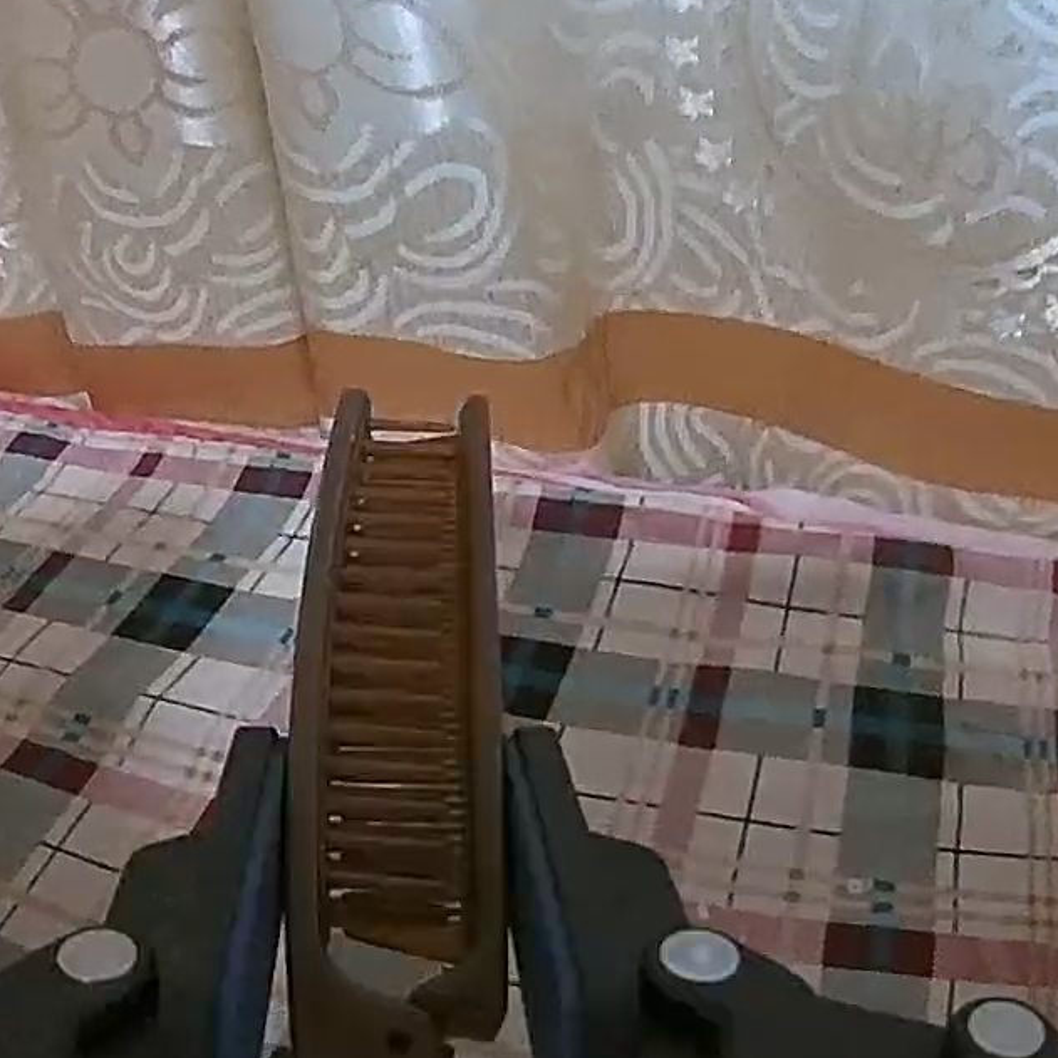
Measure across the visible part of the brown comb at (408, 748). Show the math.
Physical size ≈ 2.4 cm
Opposite edges: (289, 748), (500, 748)
Size in the image = 500 − 289 = 211 px
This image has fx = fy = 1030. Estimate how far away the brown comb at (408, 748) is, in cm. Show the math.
Depth = focal length × physical size ÷ size in the image = 1030 × 2.4 ÷ 211 = 11.7 cm
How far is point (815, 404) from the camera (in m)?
0.26
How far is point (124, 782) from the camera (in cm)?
20.3
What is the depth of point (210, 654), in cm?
23.3
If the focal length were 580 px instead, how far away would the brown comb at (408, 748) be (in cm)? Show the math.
Depth = focal length × physical size ÷ size in the image = 580 × 2.4 ÷ 211 = 6.6 cm
